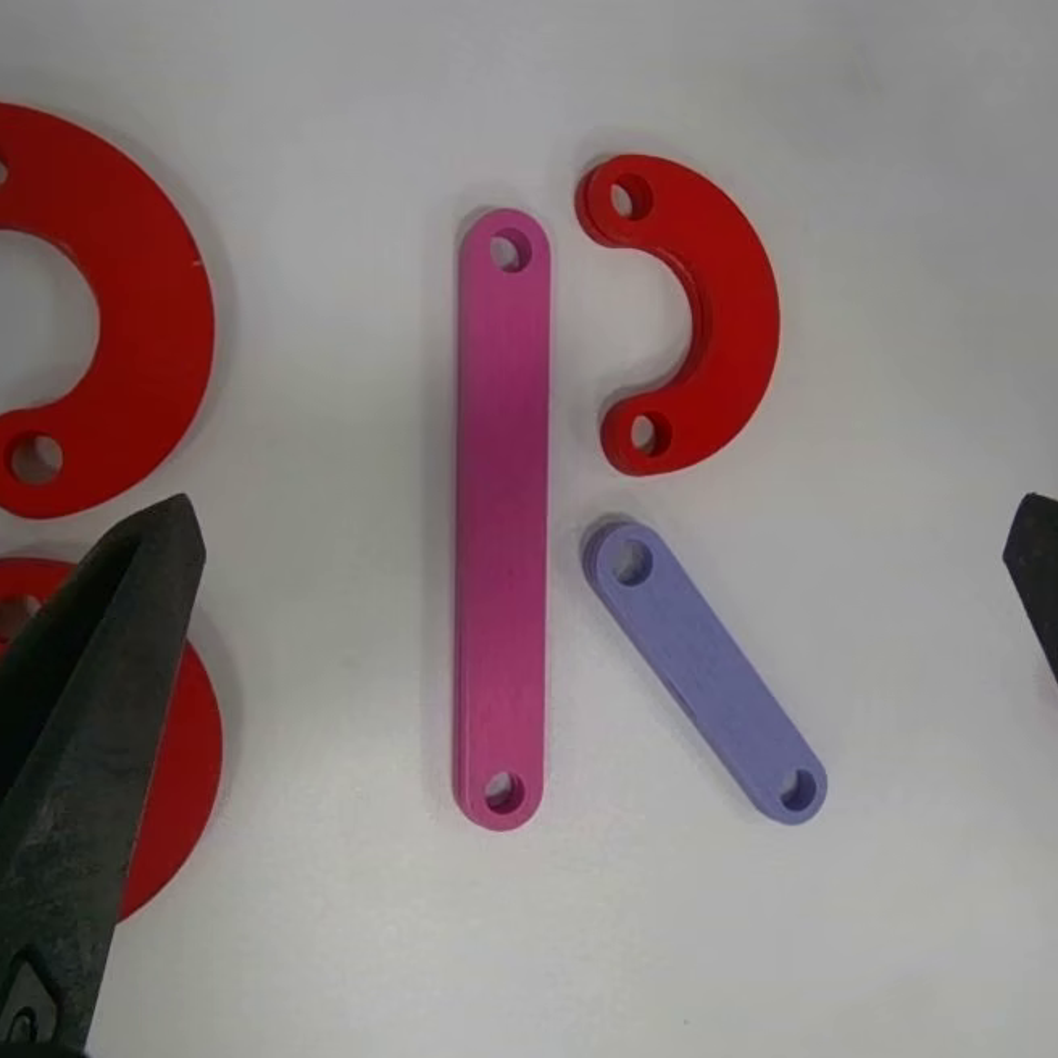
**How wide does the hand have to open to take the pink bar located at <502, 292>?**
19 mm

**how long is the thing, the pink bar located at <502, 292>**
130 mm

